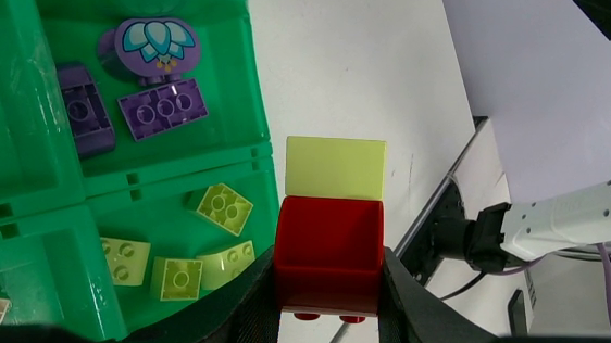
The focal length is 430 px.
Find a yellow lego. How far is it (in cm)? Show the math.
Location: (327, 168)
Edge pixels: (286, 166), (383, 170)
Size in pixels = √((383 − 286)² + (170 − 166)²) = 97 px
Real size ≈ 3.0 cm
Distance from the camera = focal length × real size / size in pixels = 430 × 3.0 / 97 = 13.3 cm
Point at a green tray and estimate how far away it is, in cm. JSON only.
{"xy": [150, 214], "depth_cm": 32.7}
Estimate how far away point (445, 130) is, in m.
0.696
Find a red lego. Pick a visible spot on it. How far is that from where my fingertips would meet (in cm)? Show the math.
Where the fingertips would meet: pixel (329, 252), depth ≈ 14.9 cm
Red lego: pixel (329, 239), depth ≈ 12.5 cm
Ahead = object depth − fingertip depth = 12.5 − 14.9 = -2.4 cm
Right of the fingertips ≈ 0.1 cm
Down from the fingertips ≈ -0.7 cm
Total distance = √(ahead² + right² + down²) = √((-2.4)² + 0.1² + (-0.7)²) = 2.5 cm
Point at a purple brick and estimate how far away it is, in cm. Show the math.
Location: (160, 109)
Edge pixels: (155, 87), (170, 128)
Size in pixels = √((170 − 155)² + (128 − 87)²) = 44 px
Real size ≈ 3.1 cm
Distance from the camera = focal length × real size / size in pixels = 430 × 3.1 / 44 = 30.3 cm
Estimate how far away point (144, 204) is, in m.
0.323
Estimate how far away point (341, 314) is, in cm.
13.1
